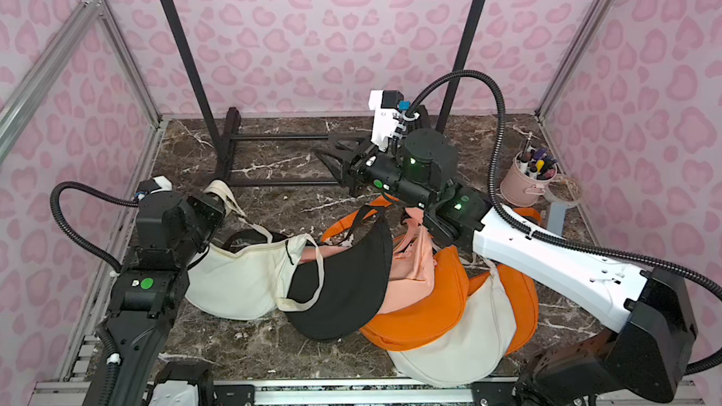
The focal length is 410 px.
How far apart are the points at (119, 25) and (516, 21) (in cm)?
100.6
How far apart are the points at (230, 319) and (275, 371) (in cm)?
14.0
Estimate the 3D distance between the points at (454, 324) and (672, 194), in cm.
51.7
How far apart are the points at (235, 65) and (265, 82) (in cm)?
9.8
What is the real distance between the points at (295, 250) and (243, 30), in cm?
58.5
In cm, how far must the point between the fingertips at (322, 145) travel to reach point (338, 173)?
6.2
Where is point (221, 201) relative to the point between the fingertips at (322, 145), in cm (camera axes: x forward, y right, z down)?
4.1, -18.3, 10.2
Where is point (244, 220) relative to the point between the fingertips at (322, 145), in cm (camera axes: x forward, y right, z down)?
6.8, -14.8, 14.1
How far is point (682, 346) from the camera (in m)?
0.443
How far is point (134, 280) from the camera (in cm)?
53.0
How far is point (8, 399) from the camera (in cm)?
71.7
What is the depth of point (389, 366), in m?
0.792
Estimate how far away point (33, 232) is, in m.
0.784
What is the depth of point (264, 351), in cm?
81.3
